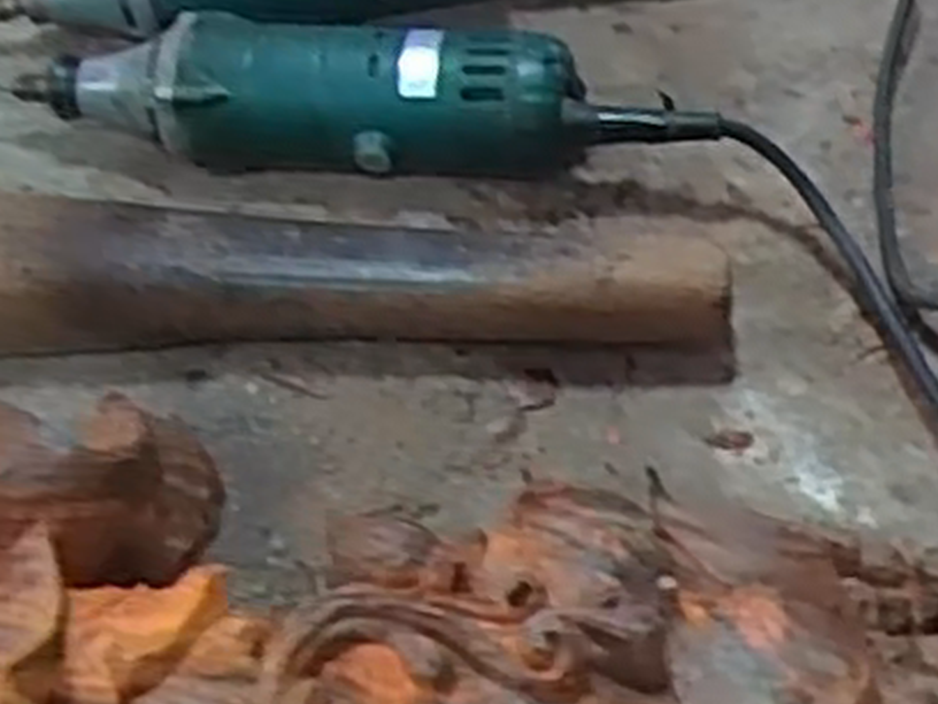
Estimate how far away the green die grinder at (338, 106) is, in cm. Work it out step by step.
Edges: (18, 89), (583, 99)
Actual size ~ 21.4 cm
Size in the image = sqrt((583 - 18)**2 + (99 - 89)**2) = 565 px
Focal length ~ 1480 px
Depth = focal length * actual size / size in the image = 1480 * 21.4 / 565 = 56.1 cm
